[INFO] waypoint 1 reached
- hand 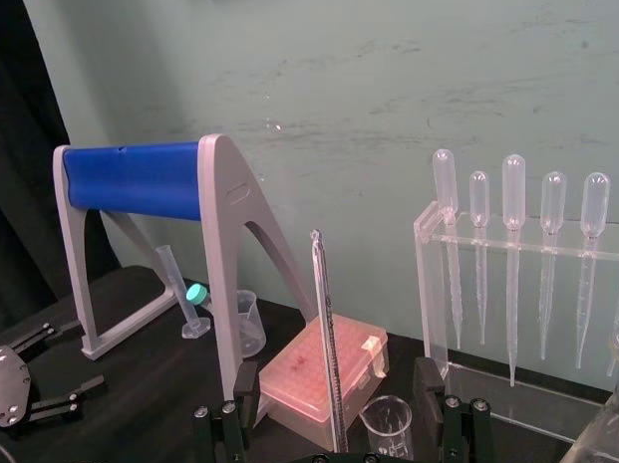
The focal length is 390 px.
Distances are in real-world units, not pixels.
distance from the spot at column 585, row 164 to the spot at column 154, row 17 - 84.4 centimeters
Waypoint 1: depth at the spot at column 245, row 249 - 100.9 centimeters
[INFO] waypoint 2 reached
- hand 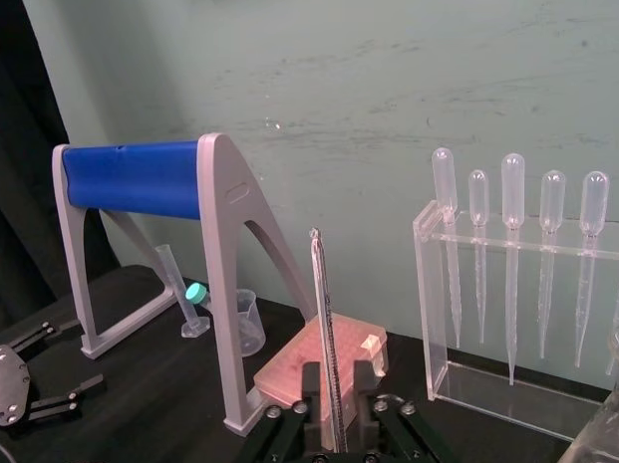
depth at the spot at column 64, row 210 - 49.1 centimeters
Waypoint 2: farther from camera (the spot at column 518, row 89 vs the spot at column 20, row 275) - the spot at column 20, row 275
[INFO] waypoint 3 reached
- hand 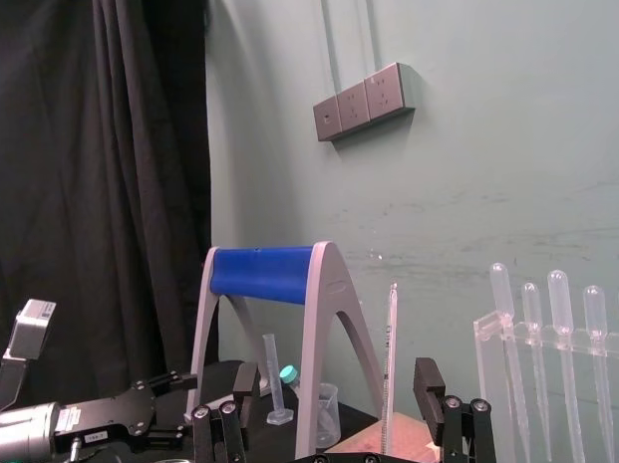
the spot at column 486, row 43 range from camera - 63.9 centimeters
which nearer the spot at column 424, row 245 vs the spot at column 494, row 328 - the spot at column 494, row 328
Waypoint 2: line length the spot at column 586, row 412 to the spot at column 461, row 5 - 47.6 centimeters
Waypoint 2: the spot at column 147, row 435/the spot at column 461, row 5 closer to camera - the spot at column 147, row 435
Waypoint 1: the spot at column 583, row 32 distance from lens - 43.9 centimeters
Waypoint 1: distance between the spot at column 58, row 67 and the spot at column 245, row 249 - 78.7 centimeters
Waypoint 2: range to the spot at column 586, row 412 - 32.1 centimeters
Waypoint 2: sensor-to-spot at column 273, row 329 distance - 52.8 centimeters
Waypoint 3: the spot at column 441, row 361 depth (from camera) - 78.1 centimeters
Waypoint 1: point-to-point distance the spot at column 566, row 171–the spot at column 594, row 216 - 31.8 centimeters
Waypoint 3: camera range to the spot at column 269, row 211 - 122.4 centimeters
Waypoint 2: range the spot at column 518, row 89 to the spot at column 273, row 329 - 44.8 centimeters
